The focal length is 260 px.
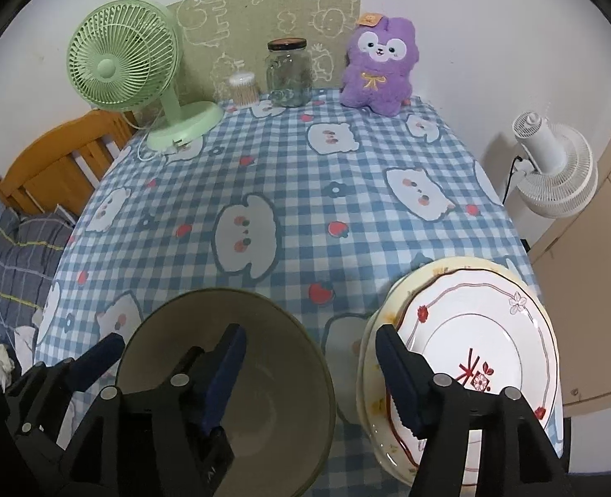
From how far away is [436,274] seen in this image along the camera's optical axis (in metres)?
0.196

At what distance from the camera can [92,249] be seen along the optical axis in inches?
11.35

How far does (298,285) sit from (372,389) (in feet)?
0.406

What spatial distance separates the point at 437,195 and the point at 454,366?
8.86 inches

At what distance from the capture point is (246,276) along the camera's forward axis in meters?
0.253

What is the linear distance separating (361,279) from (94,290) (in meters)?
0.336

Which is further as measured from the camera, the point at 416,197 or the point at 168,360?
the point at 416,197

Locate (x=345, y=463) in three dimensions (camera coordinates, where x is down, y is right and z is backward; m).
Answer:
(0.172, 0.032, -0.152)

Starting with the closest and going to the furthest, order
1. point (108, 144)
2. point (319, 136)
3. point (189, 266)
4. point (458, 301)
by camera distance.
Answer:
point (458, 301), point (189, 266), point (319, 136), point (108, 144)

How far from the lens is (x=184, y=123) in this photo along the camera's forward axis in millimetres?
423

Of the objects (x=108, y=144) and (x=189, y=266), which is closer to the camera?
(x=189, y=266)

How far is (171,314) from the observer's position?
0.138m

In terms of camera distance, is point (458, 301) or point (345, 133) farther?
point (345, 133)

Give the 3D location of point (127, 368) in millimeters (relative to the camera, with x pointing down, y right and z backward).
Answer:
(69, -106, -113)

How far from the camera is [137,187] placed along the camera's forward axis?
1.163 feet

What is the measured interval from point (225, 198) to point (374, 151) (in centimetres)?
22.6

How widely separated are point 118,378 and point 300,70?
50.7 centimetres

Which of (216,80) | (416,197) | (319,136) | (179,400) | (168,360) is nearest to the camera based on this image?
(179,400)

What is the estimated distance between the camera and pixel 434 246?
26.0 cm

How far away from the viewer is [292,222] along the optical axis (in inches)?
11.38

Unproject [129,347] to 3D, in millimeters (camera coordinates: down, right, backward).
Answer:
(58, -106, -119)

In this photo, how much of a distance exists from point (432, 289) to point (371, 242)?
0.330ft

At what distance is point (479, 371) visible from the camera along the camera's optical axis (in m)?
0.160
